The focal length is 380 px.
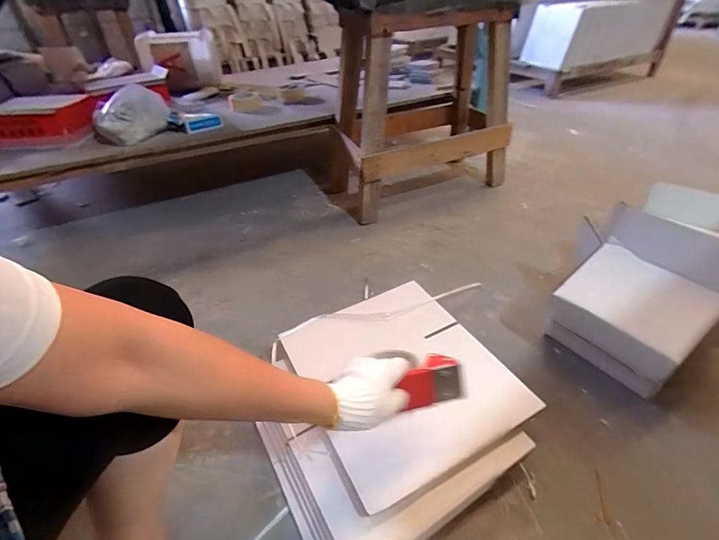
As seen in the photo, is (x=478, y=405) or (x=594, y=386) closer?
(x=478, y=405)

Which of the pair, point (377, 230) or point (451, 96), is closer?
point (377, 230)

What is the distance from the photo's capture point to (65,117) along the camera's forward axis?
1.206 meters

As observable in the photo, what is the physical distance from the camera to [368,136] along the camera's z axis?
1153 mm

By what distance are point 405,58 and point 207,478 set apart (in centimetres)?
211.6

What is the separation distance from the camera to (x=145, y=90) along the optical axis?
47.10 inches

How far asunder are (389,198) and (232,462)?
104.4 cm

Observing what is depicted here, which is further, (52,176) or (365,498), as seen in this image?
(52,176)

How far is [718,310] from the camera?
65.9cm

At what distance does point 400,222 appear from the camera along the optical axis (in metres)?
1.277

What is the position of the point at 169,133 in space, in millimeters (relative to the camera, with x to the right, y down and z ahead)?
(-629, -453, 1263)

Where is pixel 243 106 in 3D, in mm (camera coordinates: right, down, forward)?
(-460, -645, 1504)

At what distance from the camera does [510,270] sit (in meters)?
1.113

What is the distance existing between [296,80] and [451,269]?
1398 mm

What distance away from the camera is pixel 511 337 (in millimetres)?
909

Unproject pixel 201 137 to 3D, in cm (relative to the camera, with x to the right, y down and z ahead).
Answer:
(-52.6, -43.9, 126.7)

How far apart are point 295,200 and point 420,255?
0.570m

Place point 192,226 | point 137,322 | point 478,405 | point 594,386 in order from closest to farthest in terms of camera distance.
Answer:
1. point 137,322
2. point 478,405
3. point 594,386
4. point 192,226

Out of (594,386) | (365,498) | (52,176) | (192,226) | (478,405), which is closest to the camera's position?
(365,498)

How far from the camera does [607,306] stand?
0.718 meters

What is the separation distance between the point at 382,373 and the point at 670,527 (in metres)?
0.571

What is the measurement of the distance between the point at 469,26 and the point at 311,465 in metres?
1.449

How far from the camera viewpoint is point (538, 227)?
1.310 metres
